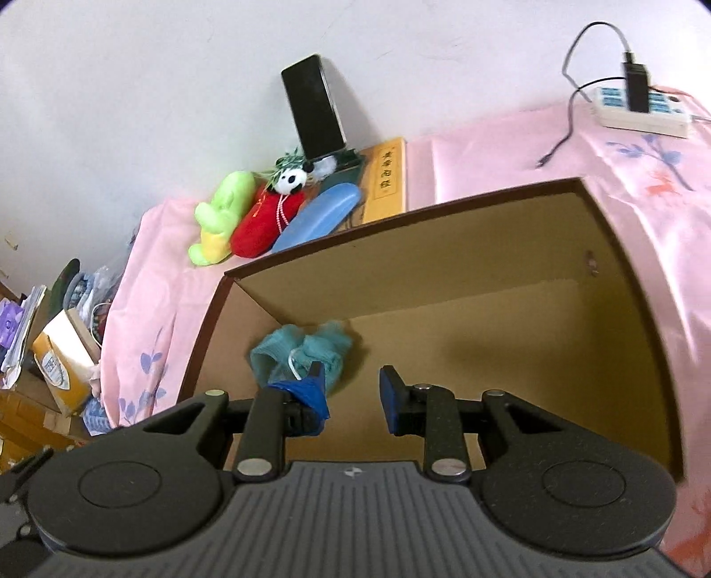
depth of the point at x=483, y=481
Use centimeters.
~5.0 centimeters

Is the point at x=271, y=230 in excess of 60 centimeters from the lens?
no

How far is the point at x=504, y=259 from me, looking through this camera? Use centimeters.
~23.3 centimeters

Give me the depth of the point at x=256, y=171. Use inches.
~21.2 inches

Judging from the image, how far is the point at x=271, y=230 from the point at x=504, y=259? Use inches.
~13.0 inches

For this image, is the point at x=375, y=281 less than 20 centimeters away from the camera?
no

